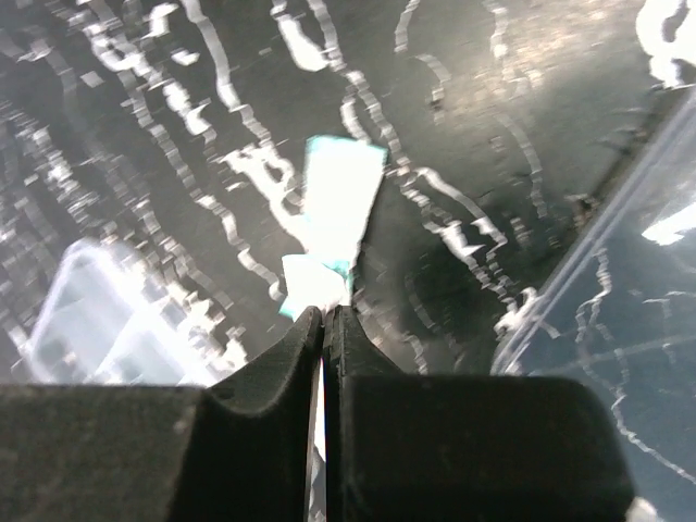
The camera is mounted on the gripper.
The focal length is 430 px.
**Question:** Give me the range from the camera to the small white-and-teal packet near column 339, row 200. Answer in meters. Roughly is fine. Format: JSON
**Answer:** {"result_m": 0.18}

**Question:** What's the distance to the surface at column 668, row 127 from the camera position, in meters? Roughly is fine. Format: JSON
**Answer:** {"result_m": 0.13}

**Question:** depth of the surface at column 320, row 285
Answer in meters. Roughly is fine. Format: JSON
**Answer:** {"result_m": 0.19}

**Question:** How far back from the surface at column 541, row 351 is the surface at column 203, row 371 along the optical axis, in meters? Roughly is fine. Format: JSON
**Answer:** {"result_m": 0.10}

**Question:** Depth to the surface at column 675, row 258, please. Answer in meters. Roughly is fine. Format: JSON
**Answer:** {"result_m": 0.14}

